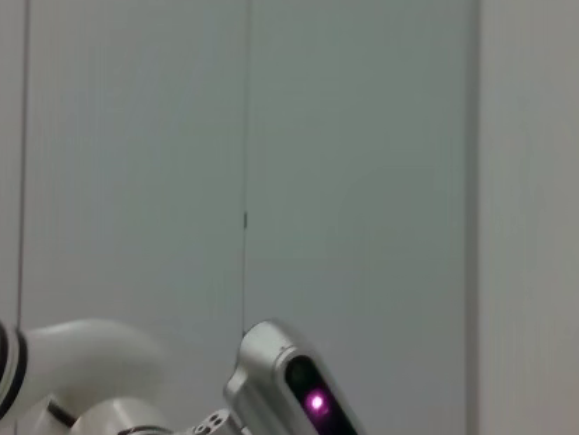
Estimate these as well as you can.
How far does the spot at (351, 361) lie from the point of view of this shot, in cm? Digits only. 139.9
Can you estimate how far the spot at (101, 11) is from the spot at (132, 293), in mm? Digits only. 474
